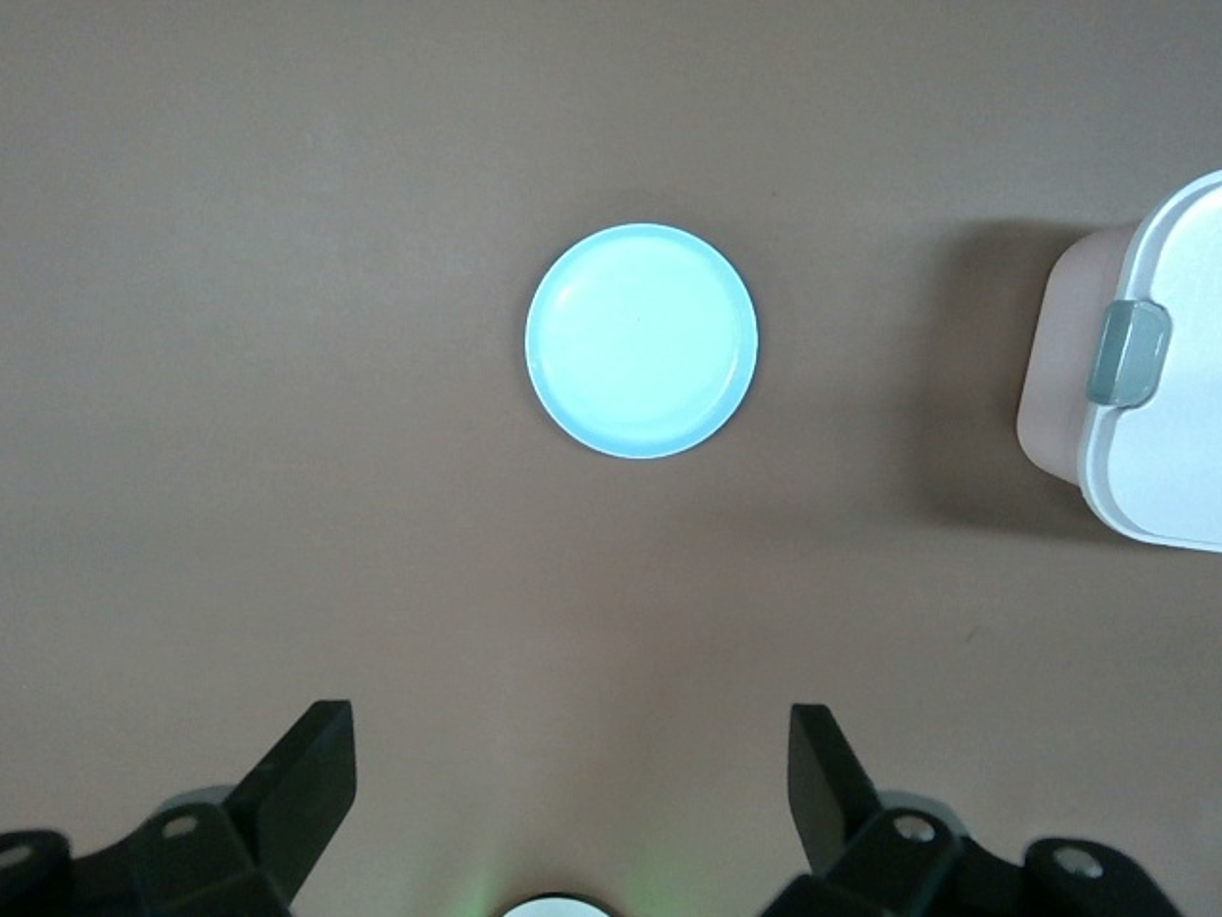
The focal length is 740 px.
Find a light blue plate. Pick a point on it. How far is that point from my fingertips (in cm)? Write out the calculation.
Where the fingertips would meet: pixel (570, 746), depth ≈ 16.4 cm
Light blue plate: pixel (642, 339), depth ≈ 60.5 cm
Ahead = object depth − fingertip depth = 60.5 − 16.4 = 44.1 cm
Right of the fingertips ≈ 3.1 cm
Down from the fingertips ≈ -16.6 cm
Straight-line distance = √(ahead² + right² + down²) = √(44.1² + 3.1² + (-16.6)²) = 47.2 cm
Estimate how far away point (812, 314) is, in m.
0.607
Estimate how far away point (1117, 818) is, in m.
0.701
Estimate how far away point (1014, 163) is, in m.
0.583
